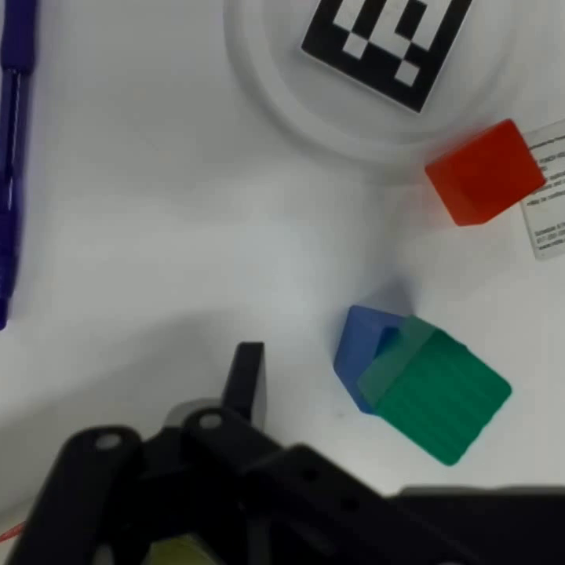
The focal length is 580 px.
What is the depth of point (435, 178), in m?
0.23
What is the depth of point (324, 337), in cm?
24.3
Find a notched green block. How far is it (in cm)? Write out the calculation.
Pixel: (436, 393)
Endpoints: (401, 431), (464, 347)
Size in the image = √((464 − 401)² + (431 − 347)²) = 105 px
Real size ≈ 2.9 cm
Depth = focal length × real size ÷ size in the image = 580 × 2.9 ÷ 105 = 16.0 cm
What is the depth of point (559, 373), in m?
0.26
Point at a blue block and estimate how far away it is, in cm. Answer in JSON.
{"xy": [369, 324], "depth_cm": 20.5}
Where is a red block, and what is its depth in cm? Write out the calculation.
Pixel: (488, 173)
Endpoints: (443, 202), (528, 150)
Size in the image = √((528 − 443)² + (202 − 150)²) = 100 px
Real size ≈ 3.7 cm
Depth = focal length × real size ÷ size in the image = 580 × 3.7 ÷ 100 = 21.5 cm
